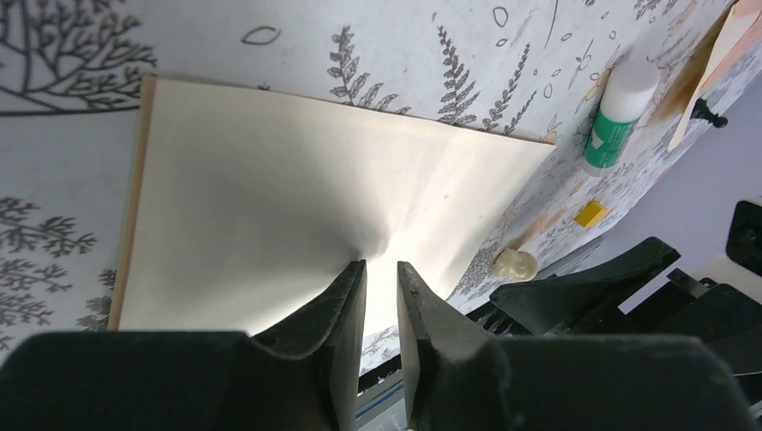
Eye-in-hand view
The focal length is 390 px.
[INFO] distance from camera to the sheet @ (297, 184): 98 mm
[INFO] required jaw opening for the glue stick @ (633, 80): 18 mm
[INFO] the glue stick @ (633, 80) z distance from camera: 172 mm
